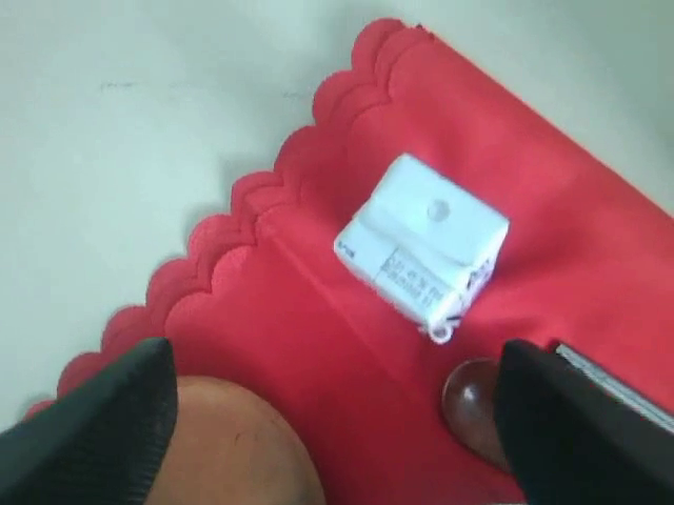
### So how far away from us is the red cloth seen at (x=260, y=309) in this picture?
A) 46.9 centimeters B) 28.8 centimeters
B

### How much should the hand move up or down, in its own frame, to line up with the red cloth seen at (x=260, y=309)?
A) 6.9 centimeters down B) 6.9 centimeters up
A

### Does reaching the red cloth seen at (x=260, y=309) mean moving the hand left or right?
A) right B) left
B

